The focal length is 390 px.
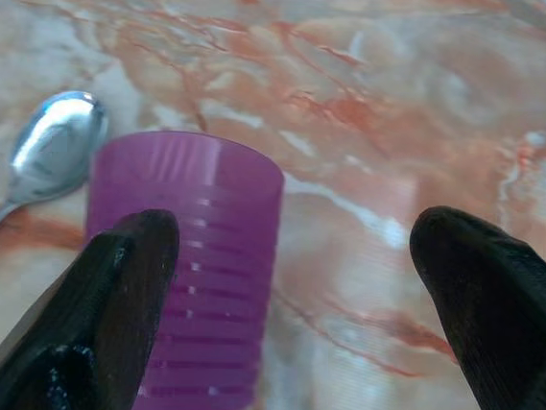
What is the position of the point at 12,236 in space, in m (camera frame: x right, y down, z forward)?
(-0.113, 0.014, 0.170)

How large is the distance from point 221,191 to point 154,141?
0.087 ft

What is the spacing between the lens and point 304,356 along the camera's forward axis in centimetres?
16.4

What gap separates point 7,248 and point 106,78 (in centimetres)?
10.9

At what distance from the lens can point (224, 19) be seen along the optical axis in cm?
26.6

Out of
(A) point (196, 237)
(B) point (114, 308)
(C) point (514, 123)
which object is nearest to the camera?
(B) point (114, 308)

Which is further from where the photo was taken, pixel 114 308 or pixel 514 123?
pixel 514 123

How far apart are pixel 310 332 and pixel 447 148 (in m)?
0.144

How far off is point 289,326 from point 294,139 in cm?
10.3

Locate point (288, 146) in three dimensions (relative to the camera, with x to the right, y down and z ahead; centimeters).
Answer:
(0.9, -3.3, 21.8)

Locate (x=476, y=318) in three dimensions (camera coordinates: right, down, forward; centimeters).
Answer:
(3.9, 2.1, 7.5)

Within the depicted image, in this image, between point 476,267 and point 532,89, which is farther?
point 532,89

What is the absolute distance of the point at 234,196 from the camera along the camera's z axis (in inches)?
5.07

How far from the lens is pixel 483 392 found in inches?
2.89

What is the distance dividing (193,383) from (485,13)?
35.8 cm

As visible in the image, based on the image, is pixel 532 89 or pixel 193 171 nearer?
pixel 193 171

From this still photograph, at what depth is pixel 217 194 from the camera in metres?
0.125

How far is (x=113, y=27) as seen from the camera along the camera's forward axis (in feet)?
0.806

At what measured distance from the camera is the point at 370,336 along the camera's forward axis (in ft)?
0.567

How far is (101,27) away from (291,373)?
0.754ft

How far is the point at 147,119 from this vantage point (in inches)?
8.36

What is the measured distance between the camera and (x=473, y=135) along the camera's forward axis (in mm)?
247

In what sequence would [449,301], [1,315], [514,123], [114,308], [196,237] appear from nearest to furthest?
1. [114,308]
2. [449,301]
3. [196,237]
4. [1,315]
5. [514,123]
